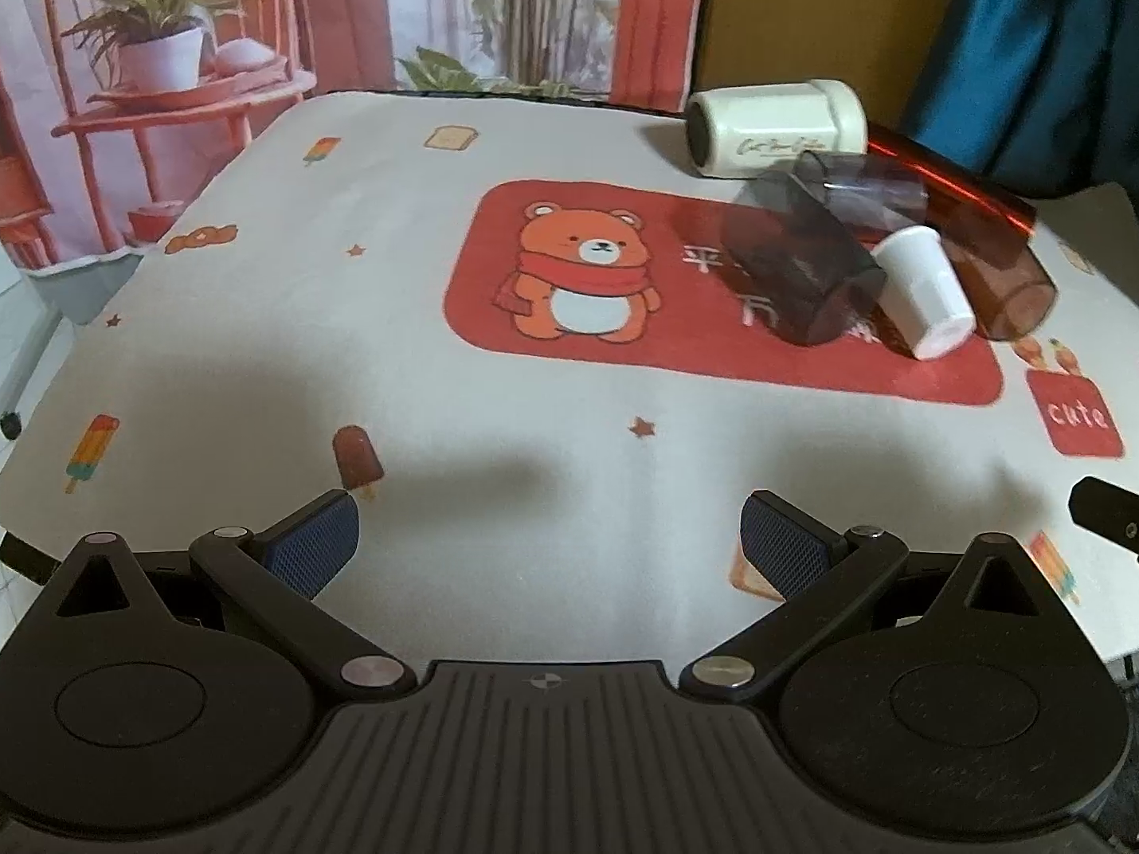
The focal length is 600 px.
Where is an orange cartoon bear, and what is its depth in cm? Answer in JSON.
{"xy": [580, 276], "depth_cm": 36.7}
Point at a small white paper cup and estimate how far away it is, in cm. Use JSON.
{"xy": [925, 302], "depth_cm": 30.7}
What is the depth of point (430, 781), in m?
0.044
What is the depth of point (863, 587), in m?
0.075
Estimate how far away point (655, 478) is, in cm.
27.3
